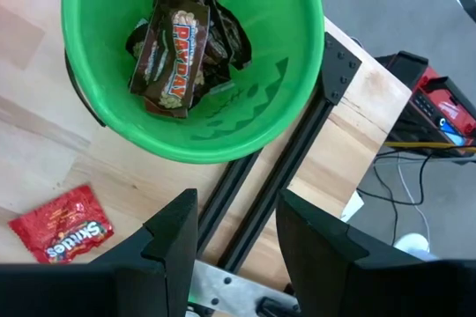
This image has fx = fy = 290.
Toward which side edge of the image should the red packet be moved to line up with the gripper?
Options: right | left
right
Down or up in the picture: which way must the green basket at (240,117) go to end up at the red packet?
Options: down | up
down
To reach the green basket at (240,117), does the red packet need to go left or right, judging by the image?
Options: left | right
right
